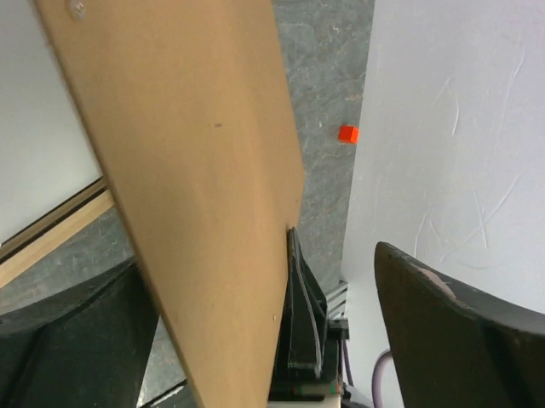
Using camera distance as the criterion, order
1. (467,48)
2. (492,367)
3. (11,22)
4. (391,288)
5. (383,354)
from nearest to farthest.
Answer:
(492,367), (391,288), (11,22), (467,48), (383,354)

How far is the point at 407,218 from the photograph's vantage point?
716mm

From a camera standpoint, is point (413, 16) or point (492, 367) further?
point (413, 16)

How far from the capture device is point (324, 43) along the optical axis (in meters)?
0.558

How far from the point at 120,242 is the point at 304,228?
13.19 inches

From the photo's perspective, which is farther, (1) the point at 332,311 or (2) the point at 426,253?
(1) the point at 332,311

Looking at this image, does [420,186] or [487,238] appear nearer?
[487,238]

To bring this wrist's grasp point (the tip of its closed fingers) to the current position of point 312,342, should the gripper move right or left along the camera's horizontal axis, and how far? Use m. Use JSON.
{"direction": "right", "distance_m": 0.029}

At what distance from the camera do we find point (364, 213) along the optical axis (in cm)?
76.7

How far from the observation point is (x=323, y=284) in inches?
28.48

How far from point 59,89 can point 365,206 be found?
1.998ft

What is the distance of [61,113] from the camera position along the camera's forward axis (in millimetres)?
283

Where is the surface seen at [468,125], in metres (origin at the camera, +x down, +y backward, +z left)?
(-0.137, -0.634, -0.341)

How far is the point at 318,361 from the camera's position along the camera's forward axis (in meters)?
0.246

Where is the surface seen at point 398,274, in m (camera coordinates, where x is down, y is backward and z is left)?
(0.023, -0.119, -0.041)

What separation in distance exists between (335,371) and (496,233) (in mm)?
511

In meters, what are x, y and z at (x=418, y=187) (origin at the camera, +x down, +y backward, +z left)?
(-0.031, -0.697, -0.277)

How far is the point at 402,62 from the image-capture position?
687 mm

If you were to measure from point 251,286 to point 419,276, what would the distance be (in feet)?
0.370

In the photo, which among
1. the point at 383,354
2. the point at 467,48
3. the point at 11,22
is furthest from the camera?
the point at 383,354

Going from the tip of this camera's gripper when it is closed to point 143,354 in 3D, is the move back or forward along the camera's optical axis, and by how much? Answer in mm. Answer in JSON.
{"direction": "back", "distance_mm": 28}

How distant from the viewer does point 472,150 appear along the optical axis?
25.04 inches

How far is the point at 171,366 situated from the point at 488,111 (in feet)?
2.044

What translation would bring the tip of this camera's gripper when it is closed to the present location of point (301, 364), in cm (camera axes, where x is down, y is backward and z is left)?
(8.8, -9.5, -2.1)

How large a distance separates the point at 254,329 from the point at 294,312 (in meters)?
0.083

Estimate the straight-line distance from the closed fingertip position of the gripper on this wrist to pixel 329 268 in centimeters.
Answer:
60.2

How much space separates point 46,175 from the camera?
28.3 cm
